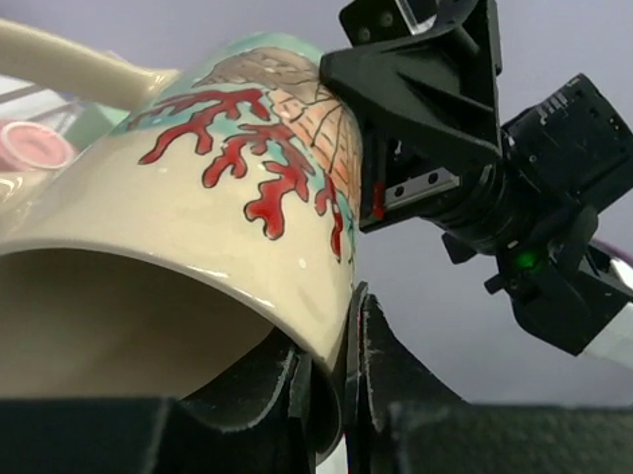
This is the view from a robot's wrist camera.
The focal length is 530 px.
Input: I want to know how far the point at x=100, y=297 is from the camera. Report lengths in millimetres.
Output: 160 mm
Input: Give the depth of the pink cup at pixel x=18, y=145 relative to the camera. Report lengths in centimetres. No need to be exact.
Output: 38 cm
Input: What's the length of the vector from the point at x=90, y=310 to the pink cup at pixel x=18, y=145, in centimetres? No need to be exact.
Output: 28 cm
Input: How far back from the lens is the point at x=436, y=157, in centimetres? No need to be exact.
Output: 20 cm
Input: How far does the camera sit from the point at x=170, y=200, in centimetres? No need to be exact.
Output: 12 cm
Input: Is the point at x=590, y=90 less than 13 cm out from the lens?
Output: No
